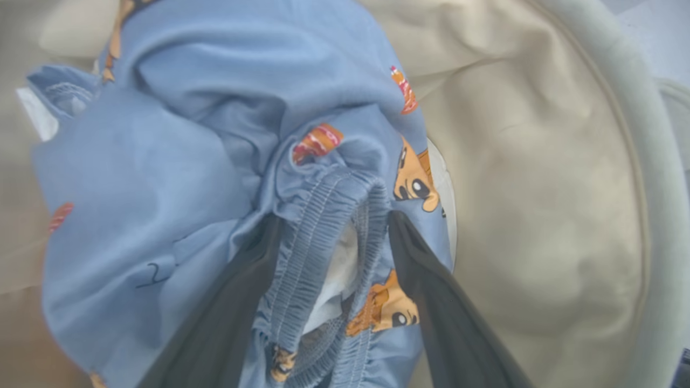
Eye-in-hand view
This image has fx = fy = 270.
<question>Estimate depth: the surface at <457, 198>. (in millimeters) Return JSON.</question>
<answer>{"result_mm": 183}</answer>
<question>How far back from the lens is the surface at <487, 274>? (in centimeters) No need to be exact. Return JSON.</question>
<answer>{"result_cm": 17}</answer>
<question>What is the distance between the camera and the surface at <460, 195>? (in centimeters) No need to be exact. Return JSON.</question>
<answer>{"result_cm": 18}</answer>
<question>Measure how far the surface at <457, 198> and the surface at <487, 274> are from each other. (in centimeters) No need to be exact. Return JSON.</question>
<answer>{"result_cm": 5}</answer>
